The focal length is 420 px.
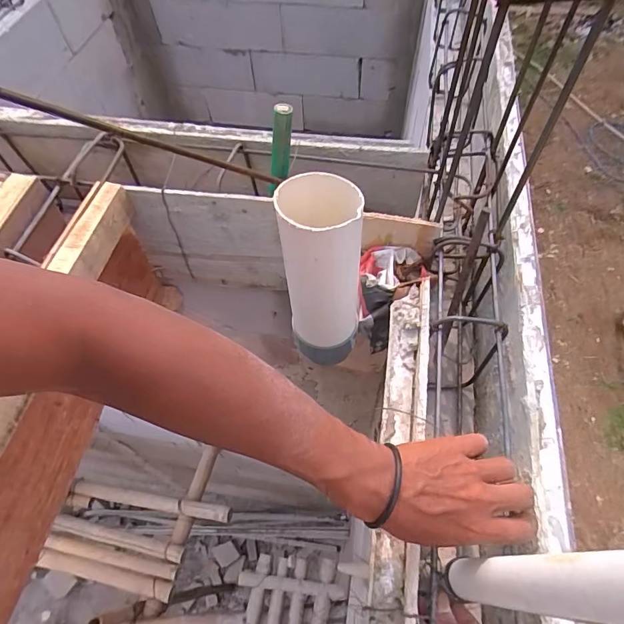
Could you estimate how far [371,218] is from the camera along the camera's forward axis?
56.5cm

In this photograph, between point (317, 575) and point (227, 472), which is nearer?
point (317, 575)

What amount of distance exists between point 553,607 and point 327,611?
1.725m

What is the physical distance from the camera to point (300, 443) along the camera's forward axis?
0.282m

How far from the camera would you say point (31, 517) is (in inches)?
22.14

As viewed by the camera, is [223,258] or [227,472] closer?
[223,258]

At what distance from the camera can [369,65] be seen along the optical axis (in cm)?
192.8

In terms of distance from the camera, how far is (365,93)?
6.902ft

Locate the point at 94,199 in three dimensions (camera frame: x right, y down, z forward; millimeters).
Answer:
(-306, -158, 596)

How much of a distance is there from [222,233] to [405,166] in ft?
1.004

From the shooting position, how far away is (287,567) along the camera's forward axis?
1.666 meters

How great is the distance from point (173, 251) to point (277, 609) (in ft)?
5.026

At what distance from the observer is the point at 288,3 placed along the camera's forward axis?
1.708m

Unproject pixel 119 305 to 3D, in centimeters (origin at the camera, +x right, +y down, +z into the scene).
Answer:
(-10.8, -0.4, 23.7)

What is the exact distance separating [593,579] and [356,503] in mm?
144

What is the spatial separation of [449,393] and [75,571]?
1868 millimetres

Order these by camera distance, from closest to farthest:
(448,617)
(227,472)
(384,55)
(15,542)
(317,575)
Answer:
1. (448,617)
2. (15,542)
3. (317,575)
4. (384,55)
5. (227,472)

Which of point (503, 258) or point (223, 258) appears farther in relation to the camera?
point (223, 258)

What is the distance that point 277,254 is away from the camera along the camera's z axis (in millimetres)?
673

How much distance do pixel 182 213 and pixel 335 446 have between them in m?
0.472

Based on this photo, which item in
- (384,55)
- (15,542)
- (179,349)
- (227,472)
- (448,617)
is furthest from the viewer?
(227,472)

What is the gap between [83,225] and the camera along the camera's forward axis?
576 millimetres

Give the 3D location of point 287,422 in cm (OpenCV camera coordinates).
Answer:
(-1.6, 7.3, 27.9)
